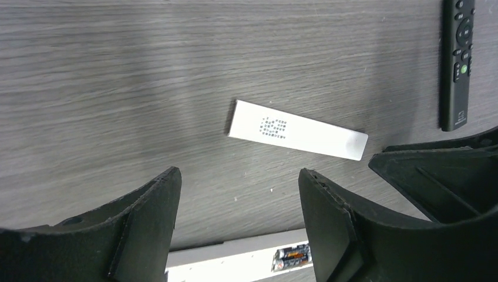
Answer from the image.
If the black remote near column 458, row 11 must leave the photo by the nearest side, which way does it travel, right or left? Right.
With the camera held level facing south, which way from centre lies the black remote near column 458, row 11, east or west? West.
